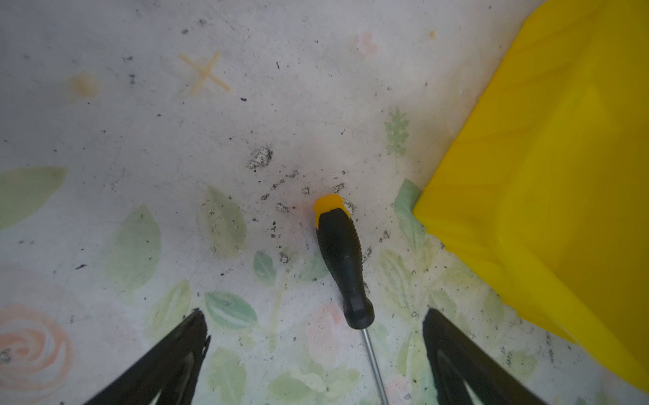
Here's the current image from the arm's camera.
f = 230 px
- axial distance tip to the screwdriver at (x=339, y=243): 5.0cm
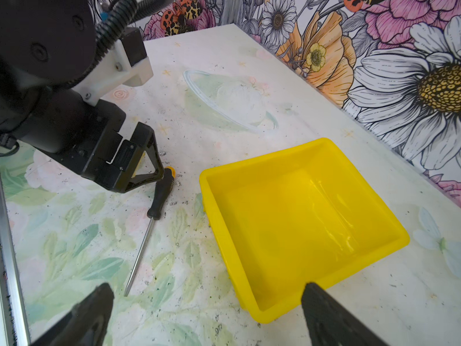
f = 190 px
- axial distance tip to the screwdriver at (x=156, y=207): 18.6cm
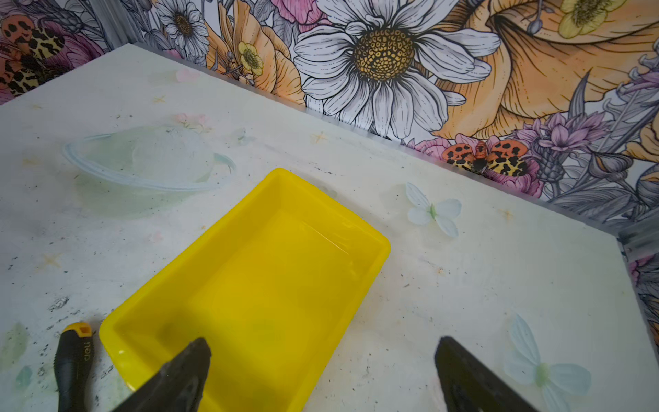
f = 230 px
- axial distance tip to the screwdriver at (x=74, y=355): 8.7cm
